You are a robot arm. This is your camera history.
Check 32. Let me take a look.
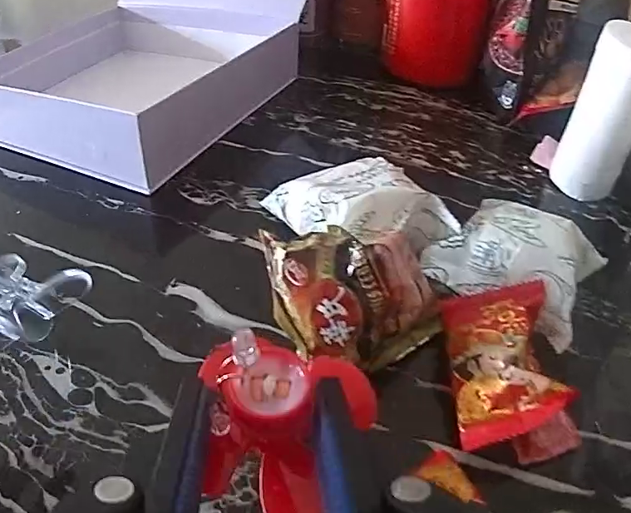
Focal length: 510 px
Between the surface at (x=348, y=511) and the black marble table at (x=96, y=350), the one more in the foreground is the surface at (x=348, y=511).
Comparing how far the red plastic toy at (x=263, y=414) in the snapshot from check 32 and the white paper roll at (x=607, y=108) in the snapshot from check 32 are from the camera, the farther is the white paper roll.
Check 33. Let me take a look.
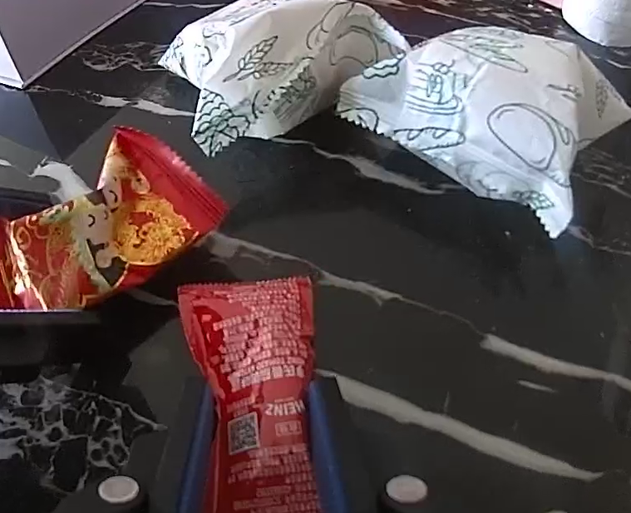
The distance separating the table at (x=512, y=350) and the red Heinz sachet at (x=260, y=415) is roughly 8 cm.
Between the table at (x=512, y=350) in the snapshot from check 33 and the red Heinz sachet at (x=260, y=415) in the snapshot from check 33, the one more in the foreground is the red Heinz sachet.
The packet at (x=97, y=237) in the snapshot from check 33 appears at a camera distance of 14 cm.
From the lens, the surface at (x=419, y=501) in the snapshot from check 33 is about 8 cm away.
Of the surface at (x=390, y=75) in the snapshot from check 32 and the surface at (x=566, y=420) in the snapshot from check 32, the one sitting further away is the surface at (x=390, y=75) in the snapshot from check 32.
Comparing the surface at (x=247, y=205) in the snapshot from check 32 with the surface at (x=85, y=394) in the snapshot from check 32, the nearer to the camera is the surface at (x=85, y=394) in the snapshot from check 32.
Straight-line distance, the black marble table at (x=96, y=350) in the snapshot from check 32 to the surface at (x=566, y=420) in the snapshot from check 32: 23 cm.
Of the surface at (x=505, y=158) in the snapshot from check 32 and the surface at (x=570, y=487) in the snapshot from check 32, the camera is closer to the surface at (x=570, y=487) in the snapshot from check 32.
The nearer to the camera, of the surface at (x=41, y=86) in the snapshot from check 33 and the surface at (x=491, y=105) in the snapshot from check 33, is the surface at (x=491, y=105) in the snapshot from check 33.
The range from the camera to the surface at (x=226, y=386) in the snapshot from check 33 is 13 cm.
